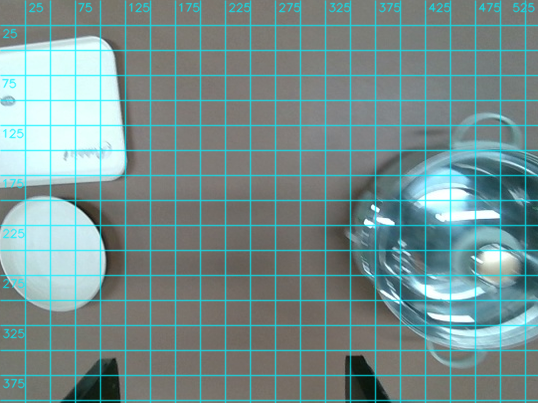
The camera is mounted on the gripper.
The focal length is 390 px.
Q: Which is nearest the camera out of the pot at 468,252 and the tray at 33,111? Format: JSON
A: {"result": "pot"}
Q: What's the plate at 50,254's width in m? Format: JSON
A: {"result_m": 0.202}
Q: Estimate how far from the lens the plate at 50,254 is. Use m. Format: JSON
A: {"result_m": 0.668}
